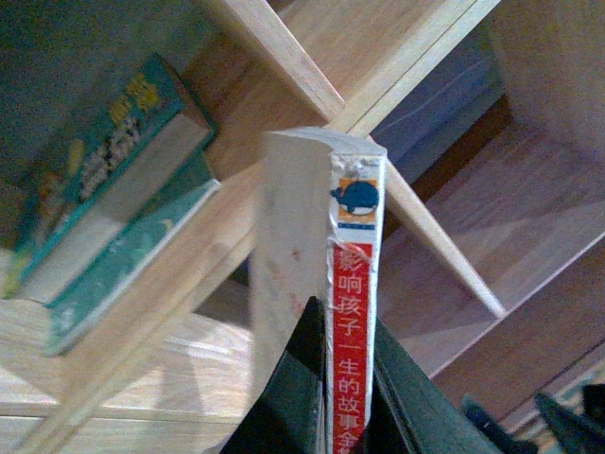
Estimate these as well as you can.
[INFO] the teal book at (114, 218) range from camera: 352mm
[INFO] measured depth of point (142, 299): 314mm
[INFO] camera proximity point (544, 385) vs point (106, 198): point (106, 198)
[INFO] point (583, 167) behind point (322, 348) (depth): 659mm
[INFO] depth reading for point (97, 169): 358mm
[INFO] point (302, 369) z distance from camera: 73mm
